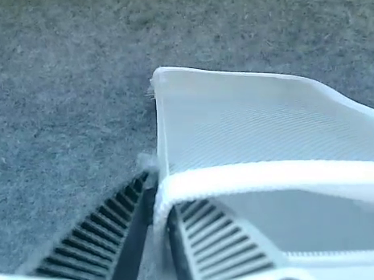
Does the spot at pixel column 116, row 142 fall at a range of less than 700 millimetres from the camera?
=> yes
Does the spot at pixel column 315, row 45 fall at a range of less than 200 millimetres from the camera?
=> no
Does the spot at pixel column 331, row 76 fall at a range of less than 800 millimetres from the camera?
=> yes
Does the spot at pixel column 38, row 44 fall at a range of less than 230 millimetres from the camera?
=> no
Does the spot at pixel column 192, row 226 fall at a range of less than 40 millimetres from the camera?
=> no
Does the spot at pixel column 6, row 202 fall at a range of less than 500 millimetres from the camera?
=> yes
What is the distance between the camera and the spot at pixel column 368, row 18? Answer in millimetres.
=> 344 millimetres or so.
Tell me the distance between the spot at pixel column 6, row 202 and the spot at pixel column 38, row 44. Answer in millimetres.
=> Roughly 157 millimetres.
